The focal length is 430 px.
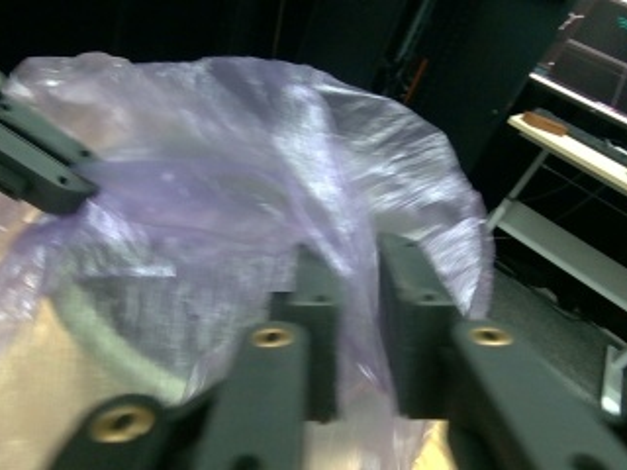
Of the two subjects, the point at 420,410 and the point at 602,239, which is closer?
the point at 420,410

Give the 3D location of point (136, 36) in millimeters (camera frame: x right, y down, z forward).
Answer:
(-549, -617, 1319)

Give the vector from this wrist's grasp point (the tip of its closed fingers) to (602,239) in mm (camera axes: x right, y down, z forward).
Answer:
(1223, 14, 1676)

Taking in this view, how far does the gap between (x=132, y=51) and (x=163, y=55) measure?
10.3 cm

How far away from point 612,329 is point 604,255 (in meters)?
0.390

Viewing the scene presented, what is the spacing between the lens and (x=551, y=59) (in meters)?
1.610

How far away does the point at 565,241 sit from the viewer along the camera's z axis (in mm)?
1763

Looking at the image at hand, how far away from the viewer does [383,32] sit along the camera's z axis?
145.9 cm

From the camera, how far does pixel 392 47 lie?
1867 millimetres

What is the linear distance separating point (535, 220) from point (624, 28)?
0.755 meters

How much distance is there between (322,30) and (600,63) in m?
1.023

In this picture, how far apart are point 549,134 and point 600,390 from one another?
39.35 inches

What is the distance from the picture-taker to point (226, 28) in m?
1.429

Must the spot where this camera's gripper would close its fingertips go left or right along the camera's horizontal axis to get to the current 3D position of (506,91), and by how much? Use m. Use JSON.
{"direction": "right", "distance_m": 0.672}

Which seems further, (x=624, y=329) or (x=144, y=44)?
(x=624, y=329)

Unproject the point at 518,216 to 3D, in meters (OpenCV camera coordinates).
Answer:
(0.890, -0.081, 1.834)

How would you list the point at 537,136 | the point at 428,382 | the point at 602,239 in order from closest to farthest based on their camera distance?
1. the point at 428,382
2. the point at 537,136
3. the point at 602,239

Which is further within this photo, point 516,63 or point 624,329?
point 624,329

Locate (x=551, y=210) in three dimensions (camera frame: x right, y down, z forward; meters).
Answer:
(1.055, -0.109, 1.864)

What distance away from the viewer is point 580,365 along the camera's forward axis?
169.0cm

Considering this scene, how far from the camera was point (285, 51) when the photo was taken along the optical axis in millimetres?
1545

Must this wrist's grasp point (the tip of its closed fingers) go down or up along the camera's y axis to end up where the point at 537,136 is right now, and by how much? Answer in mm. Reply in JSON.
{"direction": "up", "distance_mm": 320}

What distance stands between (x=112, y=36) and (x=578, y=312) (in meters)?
2.188

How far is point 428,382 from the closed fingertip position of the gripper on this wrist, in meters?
0.043

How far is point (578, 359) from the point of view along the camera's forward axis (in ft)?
5.626

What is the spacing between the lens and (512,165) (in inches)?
72.43

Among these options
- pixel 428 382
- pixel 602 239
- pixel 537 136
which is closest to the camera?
pixel 428 382
